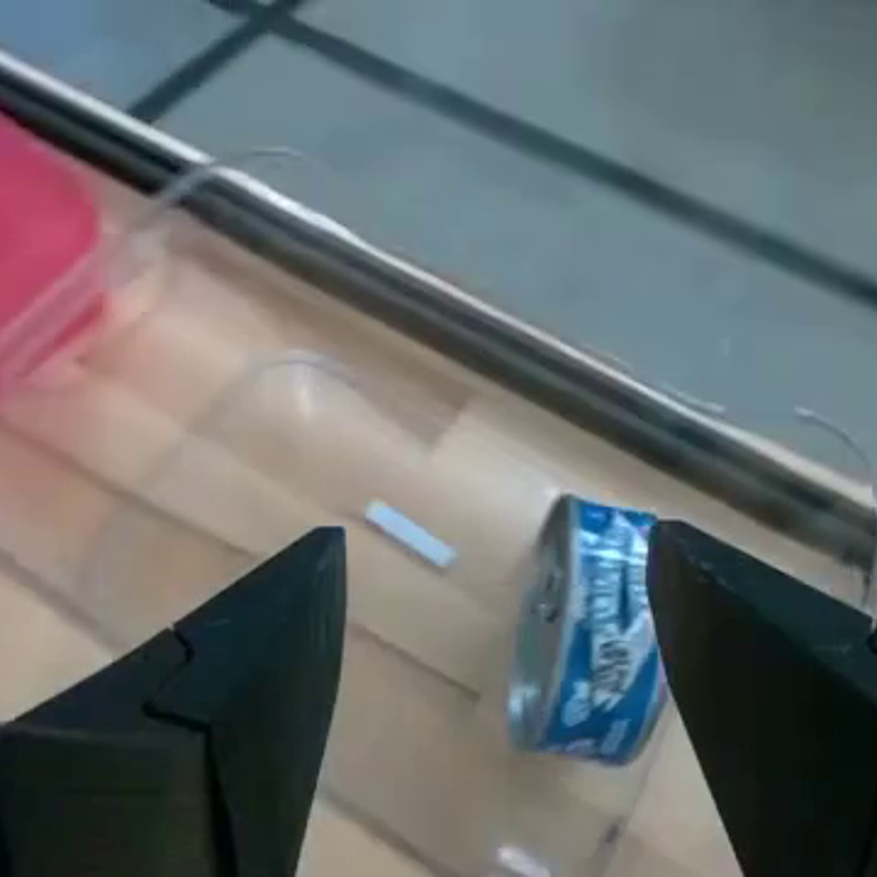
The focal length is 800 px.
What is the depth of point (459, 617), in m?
0.314
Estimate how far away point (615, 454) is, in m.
0.355
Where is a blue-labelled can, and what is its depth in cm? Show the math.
Position in the image: (590, 658)
Endpoints: (574, 756), (617, 507)
Span in pixels = √((617 - 574)² + (756 - 507)²) = 253 px
True span ≈ 7.7 cm
Depth = focal length · true span / span in pixels = 800 · 7.7 / 253 = 24.3 cm
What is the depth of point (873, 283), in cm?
157.1
